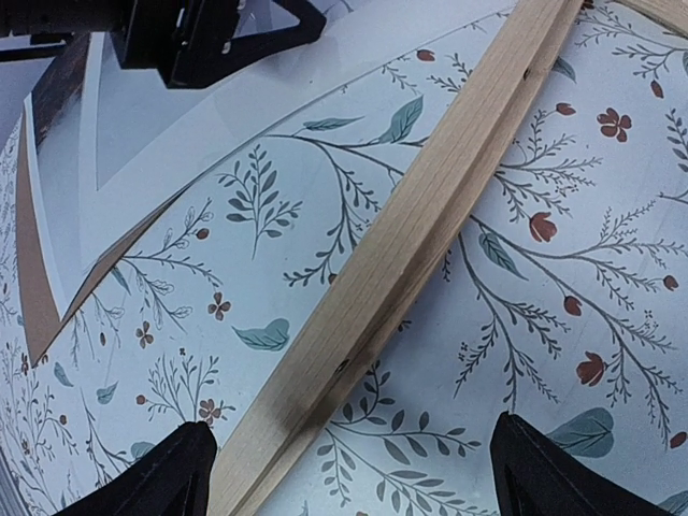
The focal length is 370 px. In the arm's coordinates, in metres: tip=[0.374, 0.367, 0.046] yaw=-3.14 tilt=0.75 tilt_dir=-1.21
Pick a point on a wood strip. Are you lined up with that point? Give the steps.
Wood strip: at (400, 252)
Where the gripper would land if lowered vertically: (381, 419)
Offset right in the picture ≈ 0.014 m
Offset up in the picture ≈ 0.057 m
Picture right, in the arm's axes = (cos(yaw), sin(yaw)) = (cos(-3.14), sin(-3.14)) = (-1.000, -0.002)
Picture up, in the arm's axes = (-sin(yaw), cos(yaw)) = (0.002, -1.000)
Move = offset right * picture right + offset up * picture up = 0.014 * (-1.000, -0.002) + 0.057 * (0.002, -1.000) = (-0.014, -0.057) m
Target = tip + move = (0.374, 0.367) + (-0.014, -0.057) = (0.360, 0.310) m
Length of the move = sqrt((-0.014)^2 + (-0.057)^2) = 0.059 m
Lined up (within 0.02 m)? 0.059 >= 0.02, so no
